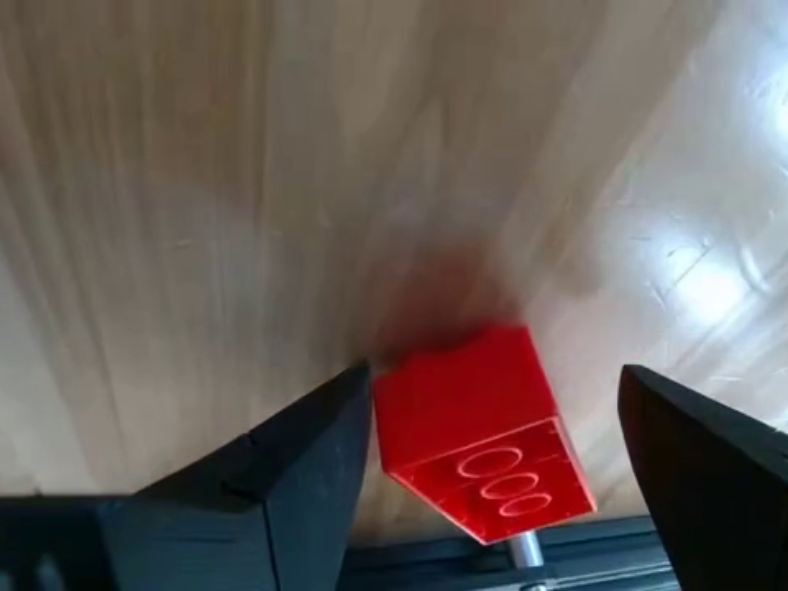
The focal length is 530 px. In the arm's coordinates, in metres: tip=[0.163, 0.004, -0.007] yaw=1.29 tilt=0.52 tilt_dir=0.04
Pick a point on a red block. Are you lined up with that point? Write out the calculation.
Red block: at (478, 452)
Spot straight below the gripper: (500, 386)
Gap right in the image ≈ -0.007 m
Gap up in the image ≈ 0.000 m
Image right, in the arm's axes = (cos(yaw), sin(yaw)) = (cos(1.29), sin(1.29)) = (0.277, 0.961)
Image up, in the arm's axes = (-sin(yaw), cos(yaw)) = (-0.961, 0.277)
Move = gap right × image right + gap up × image up = -0.007 × (0.277, 0.961) + 0.000 × (-0.961, 0.277) = (-0.002, -0.007) m
New position = tip + move = (0.163, 0.004) + (-0.002, -0.007) = (0.161, -0.003) m
Length of the move = √((-0.002)² + (-0.007)²) = 0.007 m
Lined up (within 0.02 m)? 0.007 < 0.02, so yes
